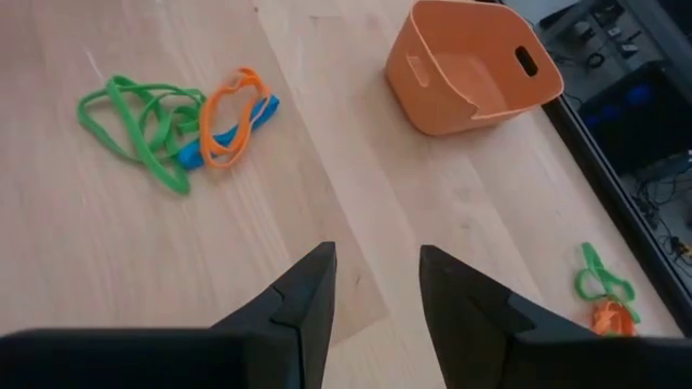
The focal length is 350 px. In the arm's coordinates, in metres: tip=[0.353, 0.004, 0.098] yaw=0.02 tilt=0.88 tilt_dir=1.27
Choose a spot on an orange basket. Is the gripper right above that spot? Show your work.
Orange basket: at (471, 70)
Spot straight below the gripper: (299, 307)
Gap right in the picture ≈ 0.169 m
Gap up in the picture ≈ 0.248 m
Picture right, in the arm's axes = (cos(yaw), sin(yaw)) = (cos(0.02), sin(0.02)) = (1.000, 0.020)
Picture up, in the arm's axes = (-sin(yaw), cos(yaw)) = (-0.020, 1.000)
Move = gap right × picture right + gap up × picture up = 0.169 × (1.000, 0.020) + 0.248 × (-0.020, 1.000) = (0.164, 0.251) m
New position = tip + move = (0.353, 0.004) + (0.164, 0.251) = (0.517, 0.255) m
Distance to move = √(0.164² + 0.251²) = 0.300 m
Lined up (within 0.02 m)? 0.300 ≥ 0.02, so no
